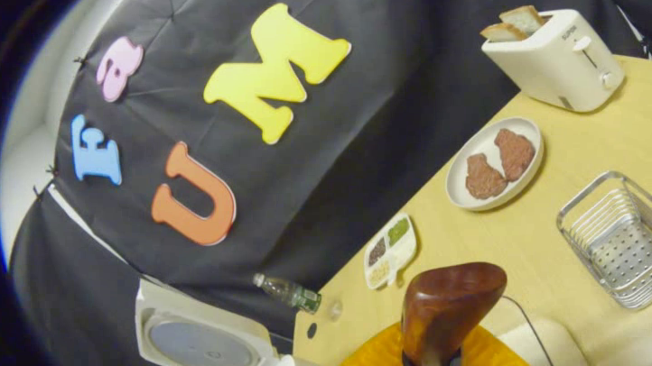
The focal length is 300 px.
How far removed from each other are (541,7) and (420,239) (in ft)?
2.507

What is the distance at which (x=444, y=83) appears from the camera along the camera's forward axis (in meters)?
0.645

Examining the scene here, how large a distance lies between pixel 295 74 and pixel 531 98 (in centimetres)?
56.4

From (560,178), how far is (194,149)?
89.8cm

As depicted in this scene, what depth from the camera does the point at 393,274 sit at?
0.506 metres

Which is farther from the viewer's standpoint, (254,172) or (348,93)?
(254,172)

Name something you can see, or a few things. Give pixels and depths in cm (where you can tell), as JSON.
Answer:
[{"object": "bottle", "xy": [291, 292], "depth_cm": 62.0}, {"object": "dark wooden spoon", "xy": [445, 307], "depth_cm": 6.7}, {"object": "cooker", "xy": [204, 339], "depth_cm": 37.7}, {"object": "wire chopstick holder", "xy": [624, 240]}, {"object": "small divided dish", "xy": [386, 250], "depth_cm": 58.5}]

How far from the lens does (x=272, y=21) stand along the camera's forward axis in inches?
26.34

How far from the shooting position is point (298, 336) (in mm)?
782

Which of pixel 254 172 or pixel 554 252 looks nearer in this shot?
pixel 554 252

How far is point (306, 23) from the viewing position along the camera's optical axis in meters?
0.657

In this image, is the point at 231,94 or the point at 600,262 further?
the point at 231,94

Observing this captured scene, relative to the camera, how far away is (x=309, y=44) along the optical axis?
2.226 ft

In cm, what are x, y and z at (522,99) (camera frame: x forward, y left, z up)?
(46.2, -37.4, 20.5)

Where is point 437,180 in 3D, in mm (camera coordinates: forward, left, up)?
(593, -239, 7)

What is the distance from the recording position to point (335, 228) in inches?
33.72

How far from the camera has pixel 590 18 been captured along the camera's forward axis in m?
0.427

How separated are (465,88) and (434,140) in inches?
6.89
